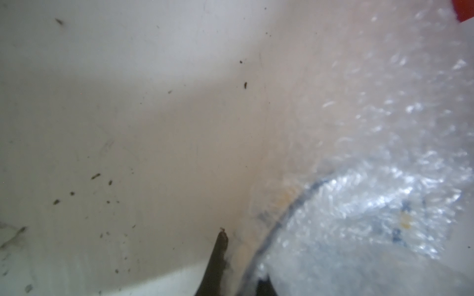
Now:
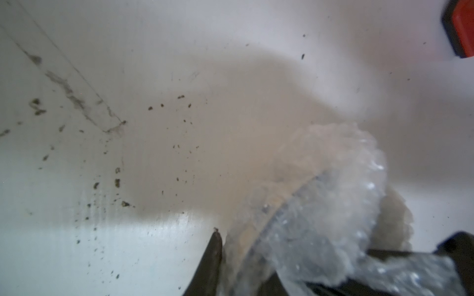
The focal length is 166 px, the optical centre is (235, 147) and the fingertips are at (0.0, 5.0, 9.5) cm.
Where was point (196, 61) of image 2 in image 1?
[104, 128]
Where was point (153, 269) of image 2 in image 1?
out of view
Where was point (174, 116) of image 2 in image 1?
[92, 201]
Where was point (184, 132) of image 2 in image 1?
[111, 215]
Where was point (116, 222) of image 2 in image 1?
out of view
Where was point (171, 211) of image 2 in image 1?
out of view
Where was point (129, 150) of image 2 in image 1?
[39, 260]
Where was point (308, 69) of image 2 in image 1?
[256, 97]
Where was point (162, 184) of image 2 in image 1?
[97, 285]
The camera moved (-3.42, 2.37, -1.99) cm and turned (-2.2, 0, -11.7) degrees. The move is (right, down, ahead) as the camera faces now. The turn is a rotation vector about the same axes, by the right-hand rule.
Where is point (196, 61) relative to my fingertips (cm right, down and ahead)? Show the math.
Same point in image 1: (104, 128)
Lens distortion: small
Without the rotation = (104, 128) rotated by (2.2, 0, 11.7) degrees = (110, 95)
Disparity in x = 110 − 196 = -86 px
Pixels from centre = 110 − 235 = -125 px
Depth = (focal length × move right − pixels from centre × move ahead) / disparity = (166 × (-3.42) − (-125) × (-1.99)) / (-86) = (-567.72 − 248.75) / (-86) = -816.47 / (-86) = 9.5 cm
Right of the camera ≈ -2.3 cm
Down from the camera ≈ -4.6 cm
From the fingertips = (right, down, depth) − fingertips = (-2.3, -4.6, 9.5) − (0.0, 5.0, 9.5) = (-2.3, -9.6, 0.0) cm
Between the fingers? no
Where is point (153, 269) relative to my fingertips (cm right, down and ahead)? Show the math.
Same point in image 1: out of view, so can't triangulate
Depth ≈ 11.5 cm
Right of the camera ≈ -5.7 cm
Down from the camera ≈ 8.0 cm
From the fingertips = (right, down, depth) − fingertips = (-5.7, 8.0, 11.5) − (0.0, 5.0, 9.5) = (-5.7, 3.0, 2.0) cm
Between the fingers? no
